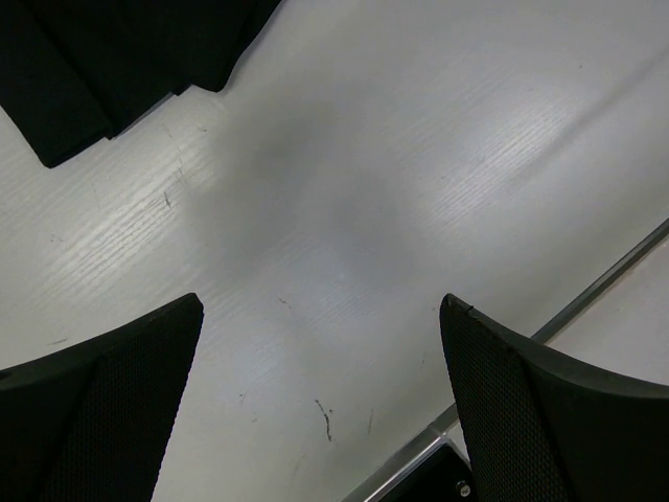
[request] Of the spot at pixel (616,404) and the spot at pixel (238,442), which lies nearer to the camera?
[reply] spot at pixel (616,404)
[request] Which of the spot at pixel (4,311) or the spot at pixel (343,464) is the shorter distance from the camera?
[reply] spot at pixel (4,311)
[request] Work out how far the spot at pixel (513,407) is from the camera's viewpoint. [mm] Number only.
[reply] 86
